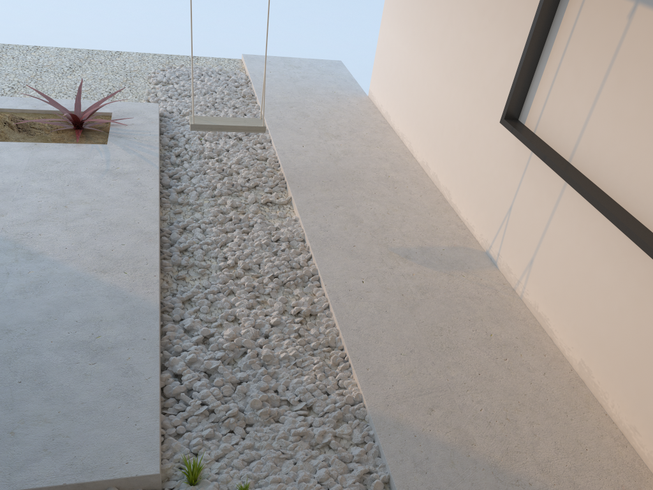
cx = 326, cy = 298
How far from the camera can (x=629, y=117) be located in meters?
2.29

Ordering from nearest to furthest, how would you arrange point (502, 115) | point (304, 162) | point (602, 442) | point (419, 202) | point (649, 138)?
point (649, 138) < point (602, 442) < point (502, 115) < point (419, 202) < point (304, 162)

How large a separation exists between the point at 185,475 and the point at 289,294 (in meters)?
1.21

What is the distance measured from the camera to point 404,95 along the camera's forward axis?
14.9ft

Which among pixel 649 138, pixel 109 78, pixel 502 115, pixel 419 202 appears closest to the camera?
pixel 649 138

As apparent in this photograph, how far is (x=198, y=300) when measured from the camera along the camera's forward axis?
2.79 metres

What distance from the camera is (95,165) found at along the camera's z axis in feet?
11.6

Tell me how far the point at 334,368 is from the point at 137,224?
1381 millimetres

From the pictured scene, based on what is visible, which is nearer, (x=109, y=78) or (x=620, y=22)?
(x=620, y=22)

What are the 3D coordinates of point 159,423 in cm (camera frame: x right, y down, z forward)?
(-62, 47, 208)

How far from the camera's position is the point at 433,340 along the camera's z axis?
2.74 m

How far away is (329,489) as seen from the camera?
81.5 inches

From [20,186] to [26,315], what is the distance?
116 cm

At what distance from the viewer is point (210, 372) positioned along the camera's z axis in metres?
2.43

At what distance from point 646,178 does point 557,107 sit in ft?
2.25

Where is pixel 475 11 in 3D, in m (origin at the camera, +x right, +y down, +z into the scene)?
(0.91, -1.75, 3.44)

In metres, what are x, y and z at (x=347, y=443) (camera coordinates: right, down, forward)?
(0.09, 0.58, 2.26)

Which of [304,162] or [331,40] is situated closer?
[304,162]

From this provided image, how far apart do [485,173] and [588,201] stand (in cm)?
106

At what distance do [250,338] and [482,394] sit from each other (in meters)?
1.08

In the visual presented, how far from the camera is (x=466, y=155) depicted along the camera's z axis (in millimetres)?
3612

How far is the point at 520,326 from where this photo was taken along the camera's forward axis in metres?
2.91
